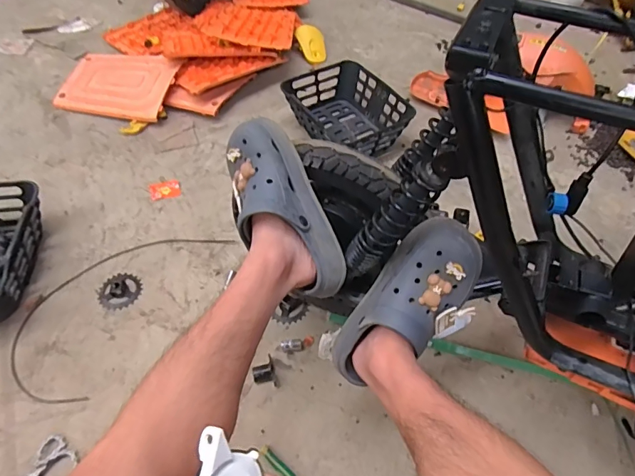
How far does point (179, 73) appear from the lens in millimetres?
1333

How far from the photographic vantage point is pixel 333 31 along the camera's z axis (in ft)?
5.266

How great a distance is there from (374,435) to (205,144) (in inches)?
33.82

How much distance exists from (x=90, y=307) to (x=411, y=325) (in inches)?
27.09

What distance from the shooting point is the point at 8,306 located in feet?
2.807

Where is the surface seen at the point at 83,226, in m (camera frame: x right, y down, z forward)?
(-0.545, -0.026, 1.049)

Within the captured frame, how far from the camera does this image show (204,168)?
1.168 meters

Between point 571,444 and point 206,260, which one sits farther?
point 206,260

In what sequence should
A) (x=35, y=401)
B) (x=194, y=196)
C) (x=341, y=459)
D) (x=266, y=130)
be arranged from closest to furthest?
(x=266, y=130) → (x=341, y=459) → (x=35, y=401) → (x=194, y=196)

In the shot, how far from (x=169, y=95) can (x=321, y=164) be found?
0.851 m

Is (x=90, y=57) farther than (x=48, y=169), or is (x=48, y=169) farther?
(x=90, y=57)

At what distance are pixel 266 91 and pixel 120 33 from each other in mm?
594

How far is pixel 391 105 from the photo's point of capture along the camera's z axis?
4.096ft

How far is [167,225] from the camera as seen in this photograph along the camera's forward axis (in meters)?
1.060

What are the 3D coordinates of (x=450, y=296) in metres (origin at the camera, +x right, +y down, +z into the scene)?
(0.174, 0.076, 0.560)

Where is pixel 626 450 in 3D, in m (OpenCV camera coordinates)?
(0.549, 0.378, 0.750)

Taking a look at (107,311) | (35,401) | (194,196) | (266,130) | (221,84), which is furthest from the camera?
(221,84)

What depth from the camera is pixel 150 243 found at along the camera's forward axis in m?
1.027

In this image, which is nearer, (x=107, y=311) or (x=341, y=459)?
(x=341, y=459)

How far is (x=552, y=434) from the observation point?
30.60 inches

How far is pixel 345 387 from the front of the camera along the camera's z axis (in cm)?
81.4

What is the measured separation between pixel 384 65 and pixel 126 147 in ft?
2.951

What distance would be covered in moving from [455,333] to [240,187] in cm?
54.3
